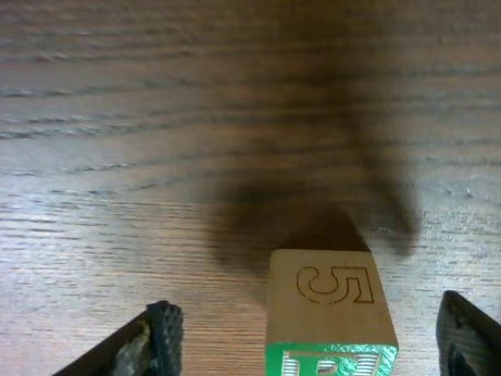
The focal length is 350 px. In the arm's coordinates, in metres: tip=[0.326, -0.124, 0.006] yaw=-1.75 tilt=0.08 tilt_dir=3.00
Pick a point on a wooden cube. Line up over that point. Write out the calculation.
Wooden cube: pixel (332, 345)
Spot straight below the gripper: (293, 319)
Gap right in the image ~ 0.009 m
Gap up in the image ~ 0.009 m (as if seen from straight overhead; perspective puts the point's pixel below the landing spot)
Image right, in the arm's axes = (cos(yaw), sin(yaw)) = (cos(-1.75), sin(-1.75)) = (-0.178, -0.984)
Image up, in the arm's axes = (-sin(yaw), cos(yaw)) = (0.984, -0.178)
Move = gap right * image right + gap up * image up = 0.009 * (-0.178, -0.984) + 0.009 * (0.984, -0.178) = (0.007, -0.010) m
Goal = tip + move = (0.326, -0.124) + (0.007, -0.010) = (0.333, -0.134) m
Distance to move = sqrt(0.007**2 + (-0.010)**2) = 0.012 m
Lined up already (within 0.02 m)? 0.012 < 0.02, so yes
